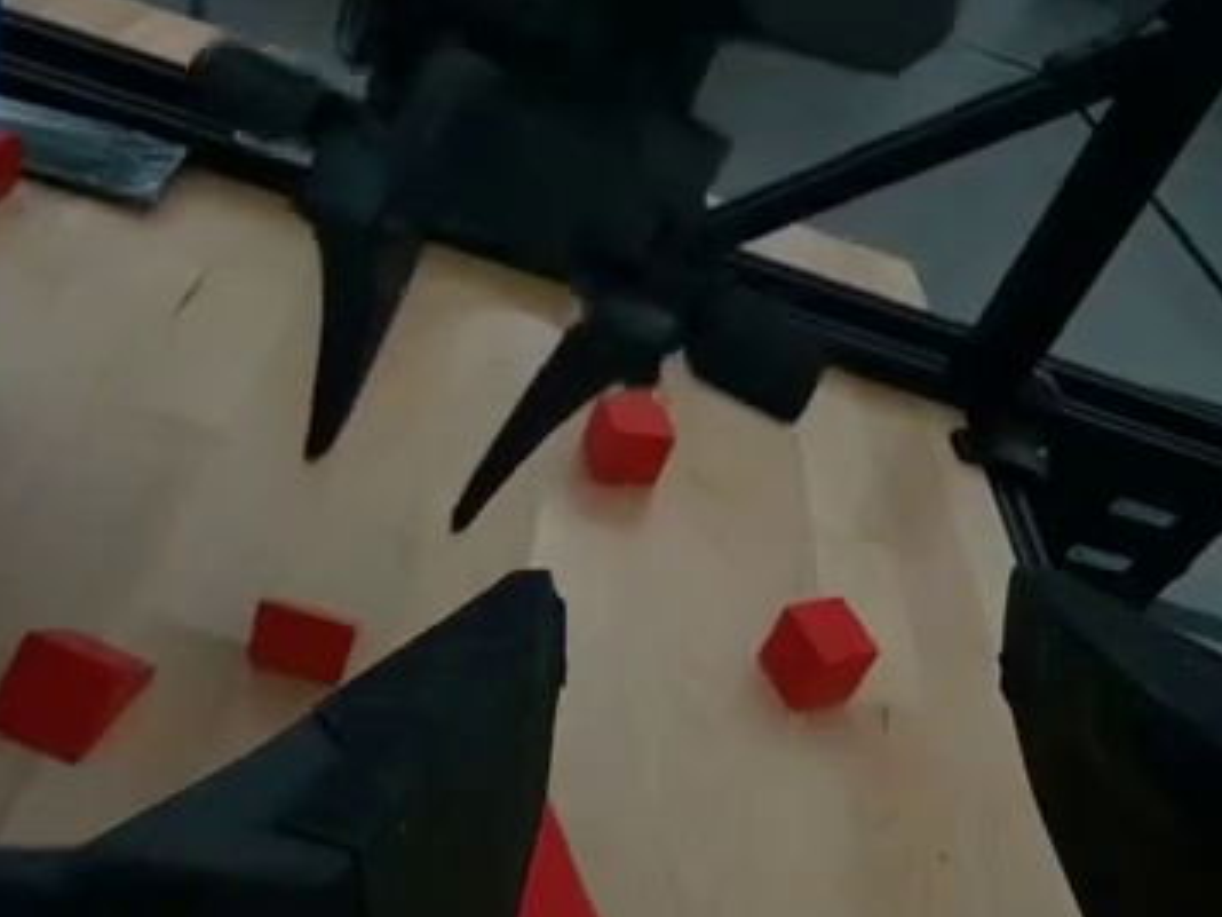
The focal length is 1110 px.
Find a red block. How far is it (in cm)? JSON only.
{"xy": [73, 678], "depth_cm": 32.0}
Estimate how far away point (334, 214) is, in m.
0.29
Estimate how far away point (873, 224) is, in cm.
283.5
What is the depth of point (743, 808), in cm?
39.0
